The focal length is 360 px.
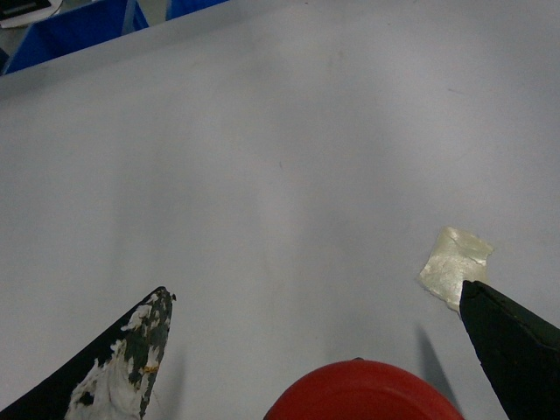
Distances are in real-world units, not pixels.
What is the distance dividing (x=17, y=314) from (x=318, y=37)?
226mm

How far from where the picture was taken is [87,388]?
0.210ft

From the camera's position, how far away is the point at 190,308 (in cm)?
14.9

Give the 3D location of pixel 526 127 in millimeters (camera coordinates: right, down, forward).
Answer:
(110, -42, 163)

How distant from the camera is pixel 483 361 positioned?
3.58 inches

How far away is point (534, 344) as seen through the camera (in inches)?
2.89

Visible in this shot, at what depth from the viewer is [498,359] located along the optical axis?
83mm

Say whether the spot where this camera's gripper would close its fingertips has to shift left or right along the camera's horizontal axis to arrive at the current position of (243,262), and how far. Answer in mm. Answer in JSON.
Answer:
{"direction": "left", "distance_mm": 28}

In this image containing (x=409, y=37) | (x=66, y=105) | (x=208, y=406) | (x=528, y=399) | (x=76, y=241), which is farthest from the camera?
(x=66, y=105)

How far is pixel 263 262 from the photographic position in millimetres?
153

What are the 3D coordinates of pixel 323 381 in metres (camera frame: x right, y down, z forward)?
(0.006, 0.030, 0.065)

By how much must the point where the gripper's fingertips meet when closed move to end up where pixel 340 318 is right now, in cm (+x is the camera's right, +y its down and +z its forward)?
(1.1, 1.5, 3.4)

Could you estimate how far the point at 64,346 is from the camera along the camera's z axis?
0.152 metres

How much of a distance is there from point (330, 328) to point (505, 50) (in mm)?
175

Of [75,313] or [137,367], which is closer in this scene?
[137,367]

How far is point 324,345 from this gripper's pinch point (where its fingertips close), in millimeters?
39

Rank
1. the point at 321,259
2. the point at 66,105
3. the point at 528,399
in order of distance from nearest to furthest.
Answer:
the point at 528,399 < the point at 321,259 < the point at 66,105

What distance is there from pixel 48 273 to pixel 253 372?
11.8 centimetres

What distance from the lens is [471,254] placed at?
0.453 ft

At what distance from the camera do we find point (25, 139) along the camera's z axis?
0.232 meters

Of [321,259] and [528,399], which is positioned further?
[321,259]

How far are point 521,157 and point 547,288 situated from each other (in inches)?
2.39

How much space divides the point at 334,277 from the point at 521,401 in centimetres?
7.5

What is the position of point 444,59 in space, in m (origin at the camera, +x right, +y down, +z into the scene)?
(0.086, -0.088, 0.195)

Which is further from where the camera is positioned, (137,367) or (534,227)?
(534,227)

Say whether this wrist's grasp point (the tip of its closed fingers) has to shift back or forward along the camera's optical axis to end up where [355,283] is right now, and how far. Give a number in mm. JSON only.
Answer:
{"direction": "forward", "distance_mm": 40}
